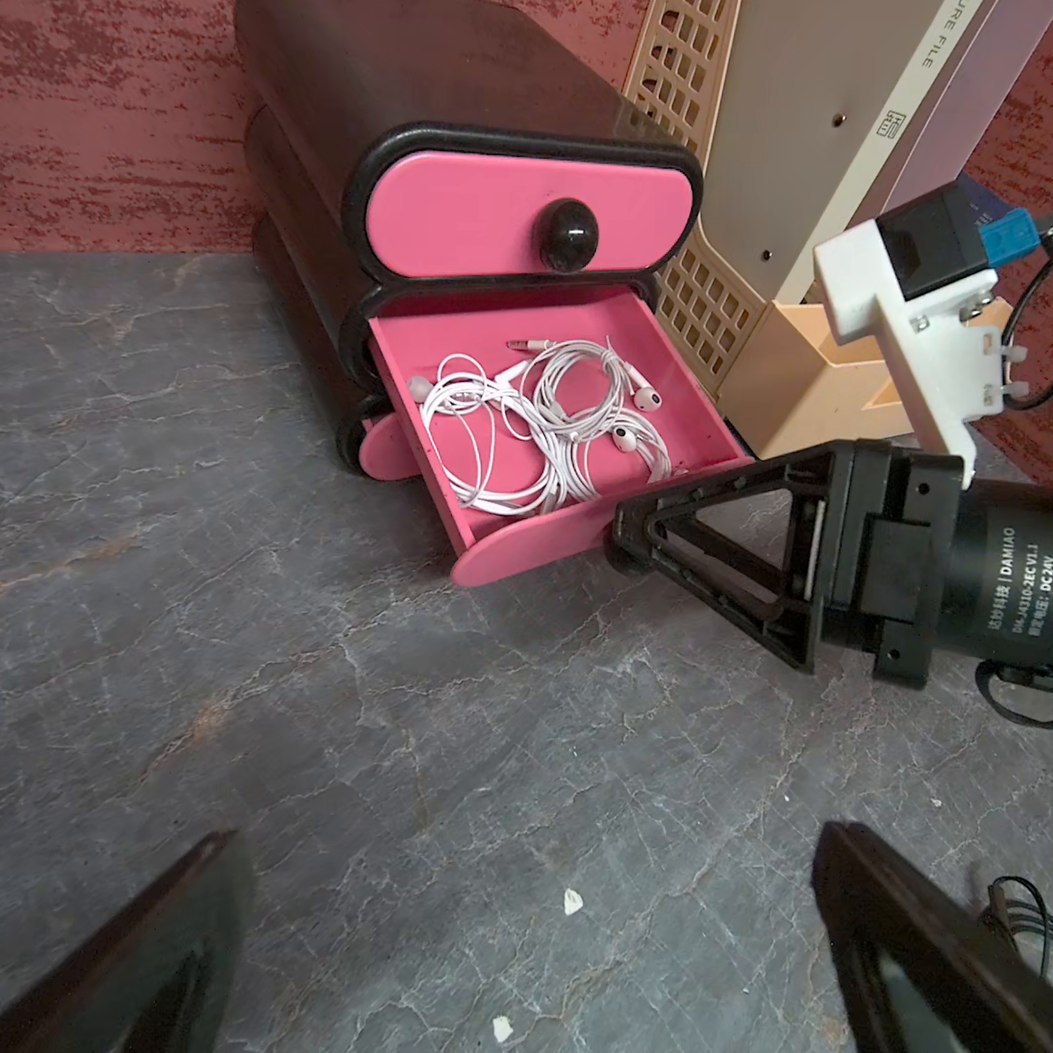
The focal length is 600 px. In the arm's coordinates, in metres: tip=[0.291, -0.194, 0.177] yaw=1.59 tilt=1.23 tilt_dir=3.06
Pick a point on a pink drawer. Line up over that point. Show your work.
Pink drawer: at (427, 330)
Where the gripper would land: (411, 997)
Error right in the picture ≈ -0.038 m (measured parallel to the ground, though from here the point appears right of the landing spot)
Error up in the picture ≈ 0.253 m
Picture right, in the arm's axes = (cos(yaw), sin(yaw)) = (cos(1.59), sin(1.59)) = (-0.019, 1.000)
Picture up, in the arm's axes = (-sin(yaw), cos(yaw)) = (-1.000, -0.019)
Move = error right · picture right + error up · picture up = -0.038 · (-0.019, 1.000) + 0.253 · (-1.000, -0.019) = (-0.252, -0.043) m
Target = tip + move = (0.291, -0.194) + (-0.252, -0.043) = (0.039, -0.237) m
Length of the move = √((-0.252)² + (-0.043)²) = 0.256 m
Lined up before the move (within 0.02 m)? 0.256 ≥ 0.02, so no
